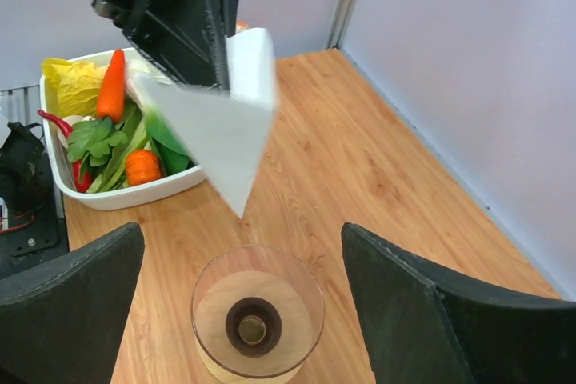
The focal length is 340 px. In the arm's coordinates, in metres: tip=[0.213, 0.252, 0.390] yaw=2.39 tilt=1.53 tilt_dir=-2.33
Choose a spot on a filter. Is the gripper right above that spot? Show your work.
Filter: at (223, 133)
Spot straight below the gripper: (215, 352)
Error right in the image ≈ -0.007 m (as if seen from straight overhead; perspective puts the point's pixel right of the landing spot)
Error up in the image ≈ 0.040 m
Image right, in the arm's axes = (cos(yaw), sin(yaw)) = (cos(2.39), sin(2.39)) = (-0.731, 0.683)
Image up, in the arm's axes = (-sin(yaw), cos(yaw)) = (-0.683, -0.731)
Move = error right × image right + error up × image up = -0.007 × (-0.731, 0.683) + 0.040 × (-0.683, -0.731) = (-0.022, -0.034) m
Target = tip + move = (0.213, 0.252) + (-0.022, -0.034) = (0.191, 0.218) m
Length of the move = √((-0.022)² + (-0.034)²) = 0.040 m
Lined up (within 0.02 m)? 0.040 ≥ 0.02, so no
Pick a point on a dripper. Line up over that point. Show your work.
Dripper: at (258, 311)
Spot straight below the gripper: (215, 352)
Error right in the image ≈ 0.042 m
Error up in the image ≈ 0.042 m
Image right, in the arm's axes = (cos(yaw), sin(yaw)) = (cos(2.39), sin(2.39)) = (-0.731, 0.683)
Image up, in the arm's axes = (-sin(yaw), cos(yaw)) = (-0.683, -0.731)
Move = error right × image right + error up × image up = 0.042 × (-0.731, 0.683) + 0.042 × (-0.683, -0.731) = (-0.059, -0.002) m
Target = tip + move = (0.213, 0.252) + (-0.059, -0.002) = (0.154, 0.250) m
Length of the move = √((-0.059)² + (-0.002)²) = 0.059 m
Lined up before moving (within 0.02 m)? 0.059 ≥ 0.02, so no
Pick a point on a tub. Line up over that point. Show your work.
Tub: at (118, 197)
Spot straight below the gripper: (215, 352)
Error right in the image ≈ -0.156 m
Error up in the image ≈ 0.227 m
Image right, in the arm's axes = (cos(yaw), sin(yaw)) = (cos(2.39), sin(2.39)) = (-0.731, 0.683)
Image up, in the arm's axes = (-sin(yaw), cos(yaw)) = (-0.683, -0.731)
Move = error right × image right + error up × image up = -0.156 × (-0.731, 0.683) + 0.227 × (-0.683, -0.731) = (-0.041, -0.272) m
Target = tip + move = (0.213, 0.252) + (-0.041, -0.272) = (0.172, -0.020) m
Length of the move = √((-0.041)² + (-0.272)²) = 0.275 m
Lined up before moving (within 0.02 m)? 0.275 ≥ 0.02, so no
